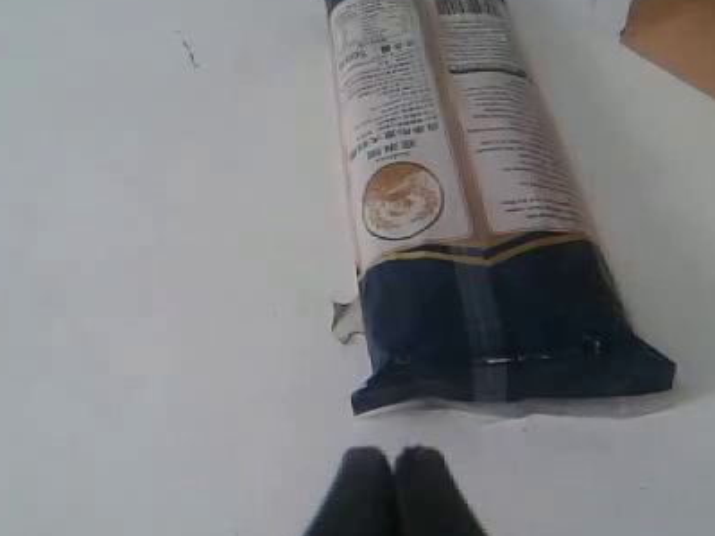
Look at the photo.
(1) Range to pixel x=570, y=309?
Solution: 27.9 centimeters
(2) At what distance from the camera does pixel x=654, y=458 appear?
Solution: 26.7 centimeters
(3) Answer this for the image: pixel x=400, y=119 closer to the camera than pixel x=90, y=92?
Solution: Yes
(4) Which is farther out, pixel x=674, y=389 or pixel x=697, y=165?
Solution: Pixel x=697, y=165
(5) How much distance separates the camera from pixel x=321, y=230?
Solution: 35.6 centimeters
